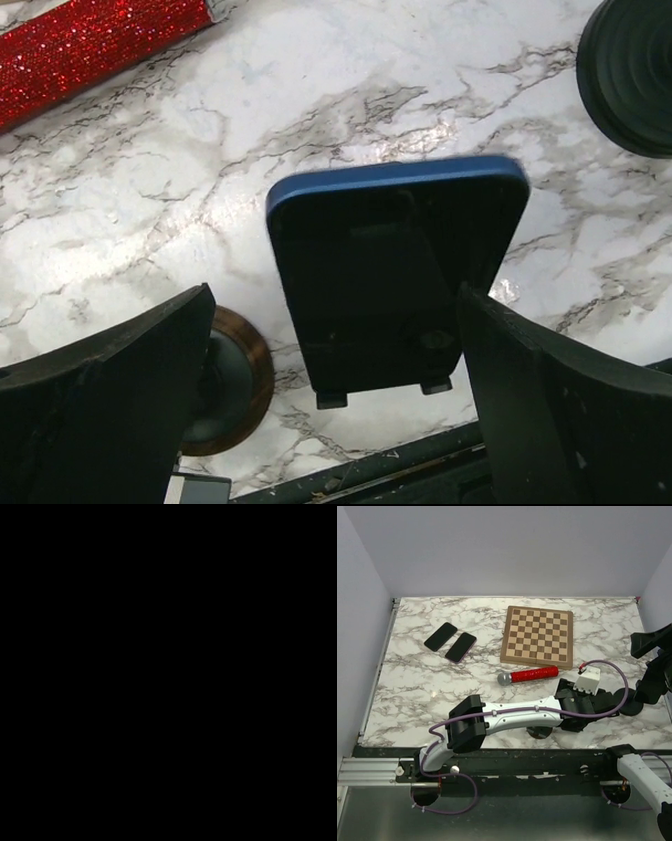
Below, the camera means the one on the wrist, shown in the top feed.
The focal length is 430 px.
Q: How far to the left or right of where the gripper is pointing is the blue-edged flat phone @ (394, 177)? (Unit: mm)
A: right: 16 mm
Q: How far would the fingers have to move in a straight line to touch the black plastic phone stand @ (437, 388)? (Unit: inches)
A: 3.9 in
